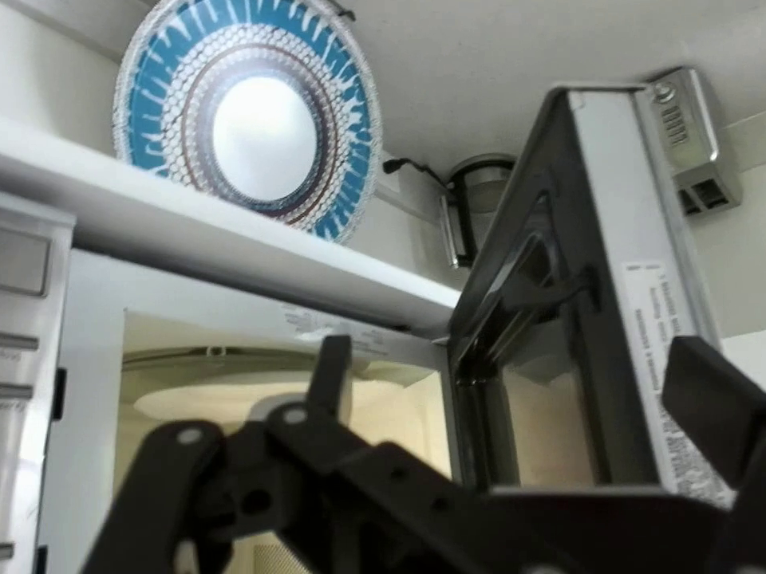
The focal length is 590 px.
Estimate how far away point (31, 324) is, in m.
0.257
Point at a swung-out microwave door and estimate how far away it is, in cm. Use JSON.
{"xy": [582, 319], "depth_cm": 22.1}
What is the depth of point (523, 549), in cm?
7.3
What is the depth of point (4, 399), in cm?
24.1
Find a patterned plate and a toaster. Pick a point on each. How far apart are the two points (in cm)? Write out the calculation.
Patterned plate: pixel (251, 119), depth: about 80.8 cm
Toaster: pixel (694, 143), depth: about 94.3 cm
Offset across the image: about 68.0 cm
Depth offset = 94.3 - 80.8 = 13.5 cm
Total distance = sqrt(offset across the image^2 + depth offset^2) = sqrt(68.0^2 + 13.5^2) = 69.3 cm
